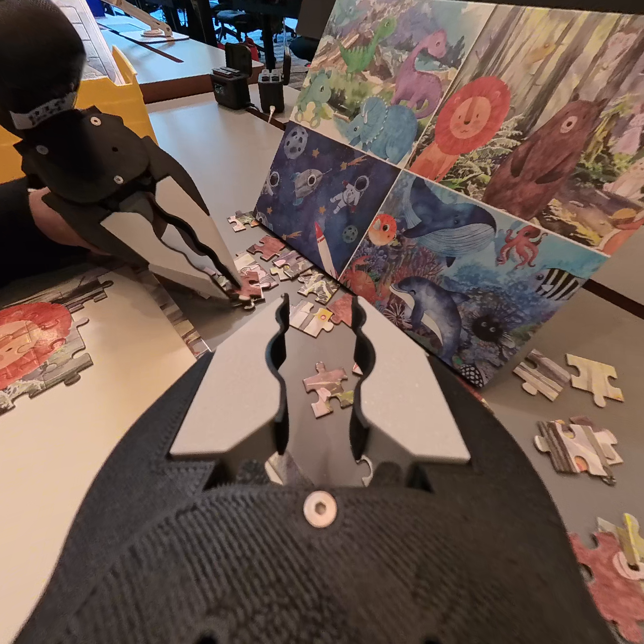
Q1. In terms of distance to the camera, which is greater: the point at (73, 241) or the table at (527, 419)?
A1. the point at (73, 241)

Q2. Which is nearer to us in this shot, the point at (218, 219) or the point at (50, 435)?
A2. the point at (50, 435)

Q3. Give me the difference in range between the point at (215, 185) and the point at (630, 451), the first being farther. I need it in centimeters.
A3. about 20.8 centimeters

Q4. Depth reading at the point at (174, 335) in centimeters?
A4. about 23.4 centimeters

